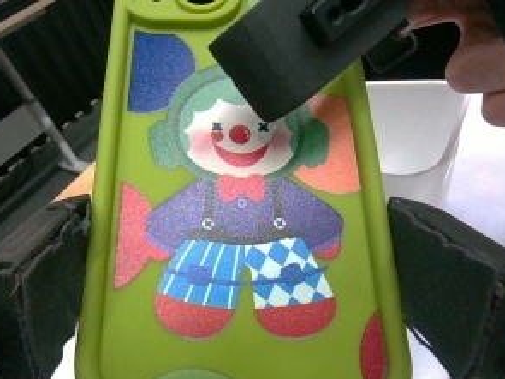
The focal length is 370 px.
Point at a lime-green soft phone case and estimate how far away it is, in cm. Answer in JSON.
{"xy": [240, 312], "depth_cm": 8.1}
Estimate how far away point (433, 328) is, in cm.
7.1
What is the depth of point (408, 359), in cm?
7.9
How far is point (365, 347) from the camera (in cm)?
8.0
